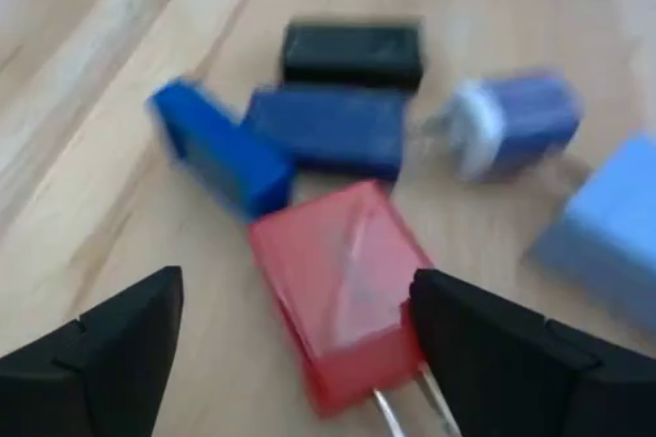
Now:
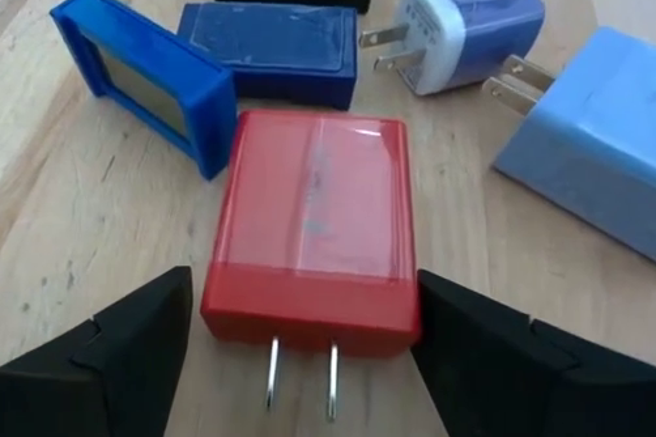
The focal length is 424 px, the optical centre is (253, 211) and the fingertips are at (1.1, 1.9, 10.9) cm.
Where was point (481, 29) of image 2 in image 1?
[518, 132]
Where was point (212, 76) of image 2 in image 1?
[272, 169]
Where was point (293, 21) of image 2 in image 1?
[348, 112]
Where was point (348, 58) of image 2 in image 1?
[395, 148]
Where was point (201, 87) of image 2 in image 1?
[265, 176]
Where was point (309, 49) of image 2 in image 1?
[361, 138]
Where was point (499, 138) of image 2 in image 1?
[536, 225]
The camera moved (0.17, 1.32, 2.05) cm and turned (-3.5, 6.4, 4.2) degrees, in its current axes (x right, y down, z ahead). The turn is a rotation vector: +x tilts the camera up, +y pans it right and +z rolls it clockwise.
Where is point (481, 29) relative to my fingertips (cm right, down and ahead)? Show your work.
In image 1: (518, 132)
Lens distortion: small
Without the rotation = (518, 132) rotated by (3.5, -6.4, -4.2) degrees = (452, 94)
Shift in y = 94 - 29 = 65 px
Pixels from centre = 94 - 211 = -117 px
Depth = (focal length * move down - pixels from centre * move ahead) / shift = (424 * 1.32 - (-117) * 2.05) / 65 = (559.68 - (-239.85)) / 65 = 799.53 / 65 = 12.3 cm
Right of the camera = (x - centre x) * depth / focal length = (481 - 253) * 12.3 / 424 = 6.6 cm
Down from the camera = (y - centre y) * depth / focal length = (29 - 211) * 12.3 / 424 = -5.3 cm
From the fingertips = (right, down, depth) - fingertips = (6.6, -5.3, 12.3) - (1.1, 1.9, 10.9) = (5.5, -7.2, 1.4) cm
Would the fingertips close on that exact spot? no
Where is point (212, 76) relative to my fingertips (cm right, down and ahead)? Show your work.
In image 1: (272, 169)
Lens distortion: small
Without the rotation = (272, 169) rotated by (3.5, -6.4, -4.2) degrees = (220, 143)
Shift in y = 143 - 76 = 67 px
Pixels from centre = 143 - 211 = -68 px
Depth = (focal length * move down - pixels from centre * move ahead) / shift = (424 * 1.32 - (-68) * 2.05) / 67 = (559.68 - (-139.4)) / 67 = 699.08 / 67 = 10.4 cm
Right of the camera = (x - centre x) * depth / focal length = (212 - 253) * 10.4 / 424 = -1.0 cm
Down from the camera = (y - centre y) * depth / focal length = (76 - 211) * 10.4 / 424 = -3.3 cm
From the fingertips = (right, down, depth) - fingertips = (-1.0, -3.3, 10.4) - (1.1, 1.9, 10.9) = (-2.1, -5.2, -0.5) cm
Would the fingertips close on that exact spot? no
